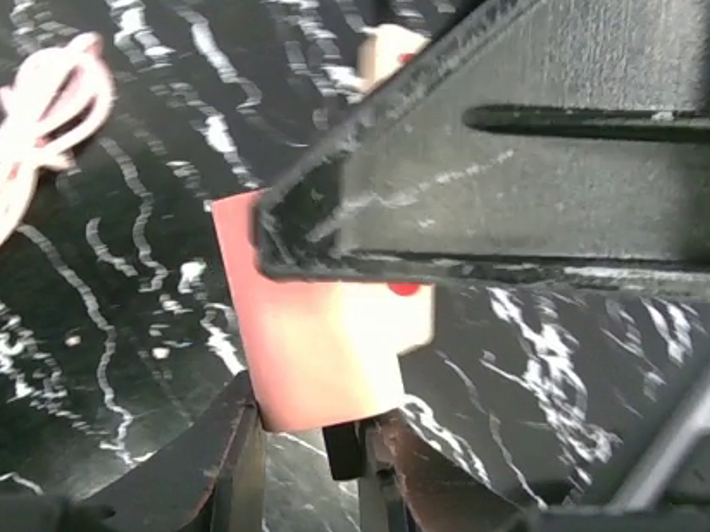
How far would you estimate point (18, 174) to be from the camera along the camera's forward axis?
345mm

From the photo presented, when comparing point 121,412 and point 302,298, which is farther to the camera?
point 121,412

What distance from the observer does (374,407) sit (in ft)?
0.371

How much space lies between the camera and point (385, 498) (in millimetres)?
81

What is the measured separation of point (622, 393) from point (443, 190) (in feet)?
1.685

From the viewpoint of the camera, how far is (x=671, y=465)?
549mm

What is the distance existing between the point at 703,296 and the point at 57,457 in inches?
13.03

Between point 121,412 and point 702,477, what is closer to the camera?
point 121,412

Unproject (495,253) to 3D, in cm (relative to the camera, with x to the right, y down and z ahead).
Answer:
(2.1, -0.2, 10.1)

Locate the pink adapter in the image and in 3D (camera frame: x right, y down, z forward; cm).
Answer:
(321,338), at (-0.6, 1.2, 11.1)

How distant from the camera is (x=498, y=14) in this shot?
95 mm

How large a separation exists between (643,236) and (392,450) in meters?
0.049

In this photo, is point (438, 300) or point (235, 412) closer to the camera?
point (235, 412)

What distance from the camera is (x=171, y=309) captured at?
396mm

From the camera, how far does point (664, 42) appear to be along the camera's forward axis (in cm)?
9.9

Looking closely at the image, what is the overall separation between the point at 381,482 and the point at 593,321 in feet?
1.695

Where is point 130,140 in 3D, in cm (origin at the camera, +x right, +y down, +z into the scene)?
(-14.1, -7.9, 42.0)

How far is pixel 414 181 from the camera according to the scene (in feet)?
0.320
